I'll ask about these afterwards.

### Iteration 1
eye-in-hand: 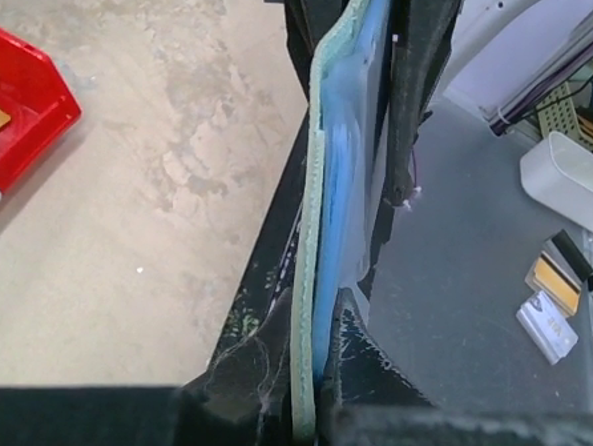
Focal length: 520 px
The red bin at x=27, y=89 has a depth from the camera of 21.1 inches.
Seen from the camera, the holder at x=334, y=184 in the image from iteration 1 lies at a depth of 3.9 inches.

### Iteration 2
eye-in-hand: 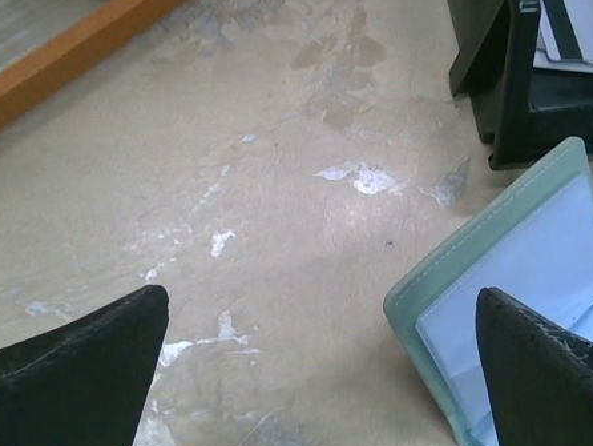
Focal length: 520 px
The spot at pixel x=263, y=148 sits 9.6 inches from the camera.
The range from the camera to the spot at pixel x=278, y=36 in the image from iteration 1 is 31.1 inches.
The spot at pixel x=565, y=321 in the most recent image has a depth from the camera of 8.0 inches.
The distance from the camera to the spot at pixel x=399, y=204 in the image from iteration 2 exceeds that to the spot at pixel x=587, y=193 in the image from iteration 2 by 1.9 inches.
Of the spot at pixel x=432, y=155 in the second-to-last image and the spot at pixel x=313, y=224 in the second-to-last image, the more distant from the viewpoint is the spot at pixel x=432, y=155 in the second-to-last image.
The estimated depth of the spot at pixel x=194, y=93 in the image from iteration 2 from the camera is 10.0 inches.
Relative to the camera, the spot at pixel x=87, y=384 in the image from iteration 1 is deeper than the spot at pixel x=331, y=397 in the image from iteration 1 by 15.1 inches.
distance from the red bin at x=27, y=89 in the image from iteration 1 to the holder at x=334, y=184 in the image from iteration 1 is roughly 20.9 inches
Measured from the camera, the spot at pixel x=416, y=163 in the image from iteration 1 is 30.7 inches away.
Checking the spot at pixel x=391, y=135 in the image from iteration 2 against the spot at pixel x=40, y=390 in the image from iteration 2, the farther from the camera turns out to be the spot at pixel x=391, y=135 in the image from iteration 2.
